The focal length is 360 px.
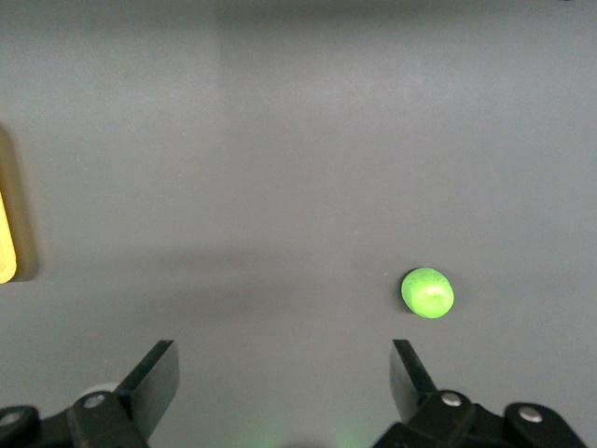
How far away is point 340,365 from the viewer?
0.64 meters

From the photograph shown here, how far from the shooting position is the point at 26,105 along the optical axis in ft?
1.80

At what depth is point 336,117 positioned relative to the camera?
1.789 feet

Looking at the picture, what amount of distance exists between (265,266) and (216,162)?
0.18 m

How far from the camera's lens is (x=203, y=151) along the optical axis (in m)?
0.56

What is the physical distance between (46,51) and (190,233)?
1.121ft

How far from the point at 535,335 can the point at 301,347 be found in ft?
1.33

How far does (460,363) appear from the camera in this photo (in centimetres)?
63.1

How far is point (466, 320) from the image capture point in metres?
0.61

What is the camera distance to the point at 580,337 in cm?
61.7

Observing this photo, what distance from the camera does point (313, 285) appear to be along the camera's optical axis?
604mm

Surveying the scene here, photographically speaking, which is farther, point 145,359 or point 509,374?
point 509,374

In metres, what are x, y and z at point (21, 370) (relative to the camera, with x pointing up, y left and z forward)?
(-0.262, 0.505, 0.647)

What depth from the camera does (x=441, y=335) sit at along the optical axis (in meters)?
0.62

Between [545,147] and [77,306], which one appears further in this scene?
[77,306]

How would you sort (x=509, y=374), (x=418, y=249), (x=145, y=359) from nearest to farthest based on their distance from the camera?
1. (x=145, y=359)
2. (x=418, y=249)
3. (x=509, y=374)

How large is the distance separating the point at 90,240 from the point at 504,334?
719mm

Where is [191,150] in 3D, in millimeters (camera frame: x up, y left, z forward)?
(116, 169, 559)

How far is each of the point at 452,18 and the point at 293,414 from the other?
700 mm

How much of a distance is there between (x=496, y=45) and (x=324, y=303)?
47.4 cm

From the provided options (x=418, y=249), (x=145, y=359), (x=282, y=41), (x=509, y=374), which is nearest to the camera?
(x=145, y=359)

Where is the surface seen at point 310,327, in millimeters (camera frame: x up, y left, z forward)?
(-175, -16, 620)

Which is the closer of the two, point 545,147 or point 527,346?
point 545,147
